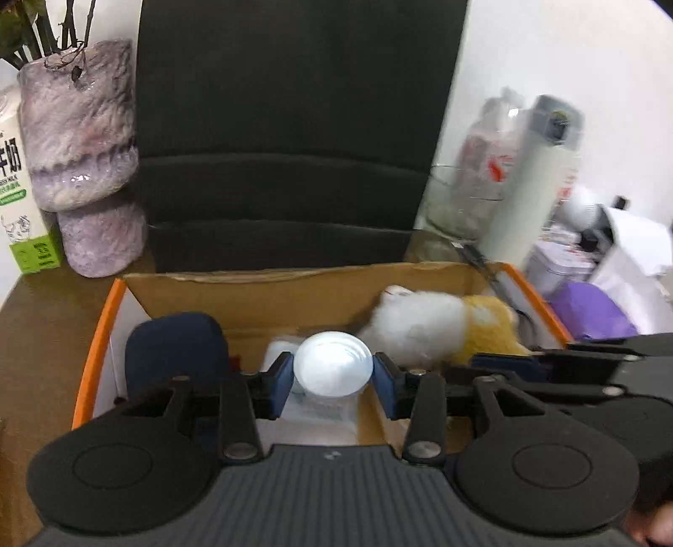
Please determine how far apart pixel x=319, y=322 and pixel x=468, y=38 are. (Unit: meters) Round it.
0.36 meters

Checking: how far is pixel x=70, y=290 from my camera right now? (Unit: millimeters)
254 millimeters

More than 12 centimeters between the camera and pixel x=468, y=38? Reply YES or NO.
YES

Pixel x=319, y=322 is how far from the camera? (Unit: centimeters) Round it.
25 centimeters

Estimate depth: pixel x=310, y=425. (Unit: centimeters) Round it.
16 centimeters

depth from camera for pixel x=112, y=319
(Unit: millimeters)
163 millimeters

